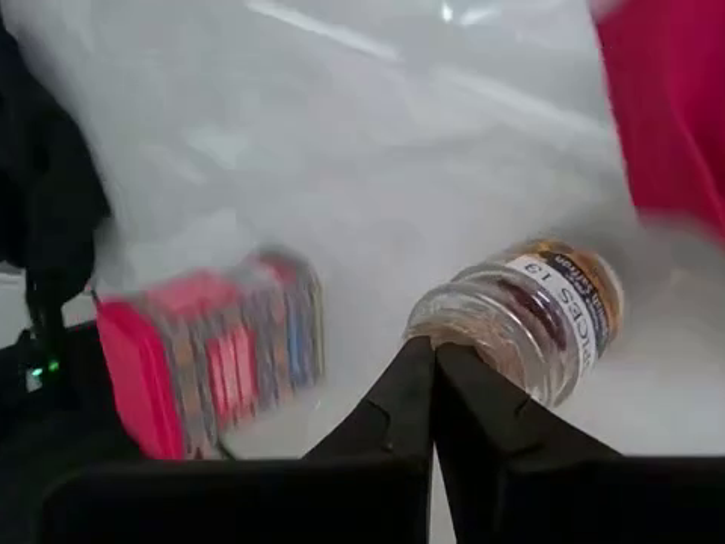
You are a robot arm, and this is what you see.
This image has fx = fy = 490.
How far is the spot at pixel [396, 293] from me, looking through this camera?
The spot at pixel [396, 293] sits about 224 millimetres away.
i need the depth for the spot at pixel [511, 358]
Roughly 118 millimetres from the viewpoint.
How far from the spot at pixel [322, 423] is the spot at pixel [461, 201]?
About 178 millimetres, straight-line.
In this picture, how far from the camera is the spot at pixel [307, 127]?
The depth is 227 millimetres.
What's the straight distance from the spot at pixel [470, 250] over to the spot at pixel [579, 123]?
It comes to 62 millimetres.
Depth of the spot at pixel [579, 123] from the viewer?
I'd say 147 millimetres.
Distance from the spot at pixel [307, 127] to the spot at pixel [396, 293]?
Roughly 86 millimetres in a straight line.
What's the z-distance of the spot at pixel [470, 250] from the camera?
Somewhere near 190 millimetres.
